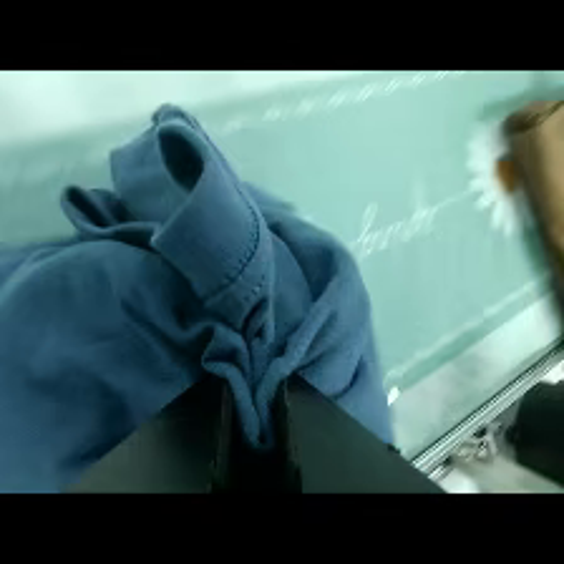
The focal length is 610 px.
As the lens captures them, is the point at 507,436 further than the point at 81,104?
Yes

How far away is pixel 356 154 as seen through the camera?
0.465m

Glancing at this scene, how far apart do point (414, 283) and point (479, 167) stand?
14.0 cm

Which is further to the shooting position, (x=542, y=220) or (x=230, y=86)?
(x=542, y=220)

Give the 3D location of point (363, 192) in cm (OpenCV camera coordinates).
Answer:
(7.8, -7.6, 46.6)

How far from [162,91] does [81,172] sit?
0.079m

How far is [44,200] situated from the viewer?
0.330 meters

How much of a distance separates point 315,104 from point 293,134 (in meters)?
0.034

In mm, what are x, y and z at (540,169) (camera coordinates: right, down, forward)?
(258, -114, 564)

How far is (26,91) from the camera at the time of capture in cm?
33.4

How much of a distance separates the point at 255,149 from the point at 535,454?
35.1 centimetres

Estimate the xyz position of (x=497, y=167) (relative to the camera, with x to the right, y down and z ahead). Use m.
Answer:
(0.217, -0.115, 0.559)

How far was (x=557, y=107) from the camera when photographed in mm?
567

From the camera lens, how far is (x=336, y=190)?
17.74 inches

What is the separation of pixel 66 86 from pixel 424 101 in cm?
29.8

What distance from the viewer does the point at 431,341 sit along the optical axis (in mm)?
495

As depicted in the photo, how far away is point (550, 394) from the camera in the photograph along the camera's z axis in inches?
21.36

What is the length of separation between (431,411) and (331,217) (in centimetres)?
17.9

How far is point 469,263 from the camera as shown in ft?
1.744

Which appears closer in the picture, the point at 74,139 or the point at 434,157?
the point at 74,139

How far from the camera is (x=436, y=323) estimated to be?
0.501m
